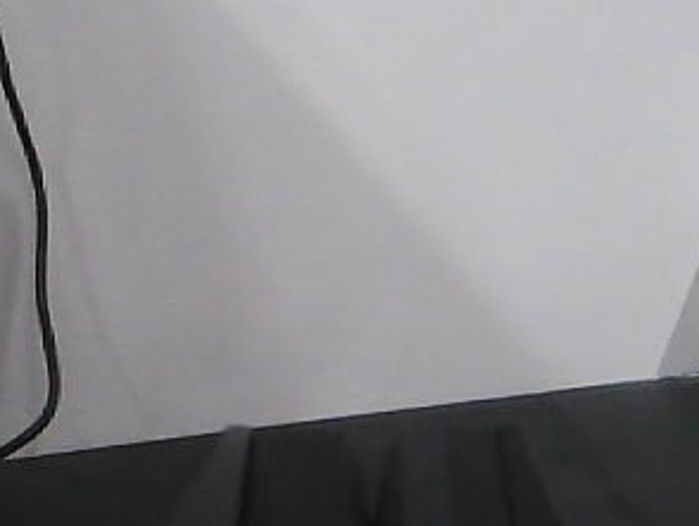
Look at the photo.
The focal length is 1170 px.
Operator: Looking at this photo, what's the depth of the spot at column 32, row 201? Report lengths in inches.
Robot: 32.3 in.
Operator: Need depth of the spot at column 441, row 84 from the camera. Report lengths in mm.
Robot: 822 mm.
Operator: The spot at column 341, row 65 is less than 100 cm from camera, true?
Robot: Yes.
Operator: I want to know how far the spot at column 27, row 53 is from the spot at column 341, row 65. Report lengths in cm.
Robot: 21.5 cm.
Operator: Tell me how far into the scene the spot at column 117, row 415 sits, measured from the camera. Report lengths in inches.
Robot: 33.5 in.
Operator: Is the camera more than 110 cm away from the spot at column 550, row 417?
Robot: No.
